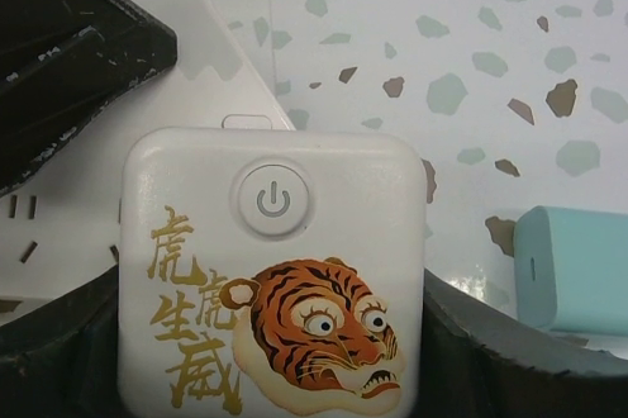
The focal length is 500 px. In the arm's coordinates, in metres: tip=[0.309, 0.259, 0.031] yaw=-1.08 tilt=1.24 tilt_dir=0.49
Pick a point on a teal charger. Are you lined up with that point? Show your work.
Teal charger: pixel (602, 269)
Spot straight below the gripper: (271, 253)
Error right in the image ≈ 0.106 m
Error up in the image ≈ -0.002 m
Image right, in the arm's axes = (cos(yaw), sin(yaw)) = (cos(-1.08), sin(-1.08)) = (0.471, -0.882)
Image up, in the arm's axes = (-sin(yaw), cos(yaw)) = (0.882, 0.471)
Move = error right × image right + error up × image up = 0.106 × (0.471, -0.882) + (-0.002) × (0.882, 0.471) = (0.048, -0.094) m
Goal = tip + move = (0.309, 0.259) + (0.048, -0.094) = (0.357, 0.165) m
Length of the move = √(0.048² + (-0.094)²) = 0.106 m
Lined up (within 0.02 m)? 0.106 ≥ 0.02, so no
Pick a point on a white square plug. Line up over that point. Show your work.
White square plug: pixel (274, 281)
Spot straight below the gripper: (271, 253)
Error right in the image ≈ 0.001 m
Error up in the image ≈ -0.019 m
Image right, in the arm's axes = (cos(yaw), sin(yaw)) = (cos(-1.08), sin(-1.08)) = (0.471, -0.882)
Image up, in the arm's axes = (-sin(yaw), cos(yaw)) = (0.882, 0.471)
Move = error right × image right + error up × image up = 0.001 × (0.471, -0.882) + (-0.019) × (0.882, 0.471) = (-0.016, -0.010) m
Goal = tip + move = (0.309, 0.259) + (-0.016, -0.010) = (0.293, 0.249) m
Length of the move = √((-0.016)² + (-0.010)²) = 0.019 m
Lined up before the move (within 0.02 m)? 0.019 < 0.02, so yes
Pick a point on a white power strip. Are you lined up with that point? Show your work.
White power strip: pixel (6, 250)
Spot straight below the gripper: (271, 253)
Error right in the image ≈ -0.083 m
Error up in the image ≈ 0.002 m
Image right, in the arm's axes = (cos(yaw), sin(yaw)) = (cos(-1.08), sin(-1.08)) = (0.471, -0.882)
Image up, in the arm's axes = (-sin(yaw), cos(yaw)) = (0.882, 0.471)
Move = error right × image right + error up × image up = -0.083 × (0.471, -0.882) + 0.002 × (0.882, 0.471) = (-0.037, 0.074) m
Goal = tip + move = (0.309, 0.259) + (-0.037, 0.074) = (0.272, 0.333) m
Length of the move = √((-0.037)² + 0.074²) = 0.083 m
Lined up (within 0.02 m)? 0.083 ≥ 0.02, so no
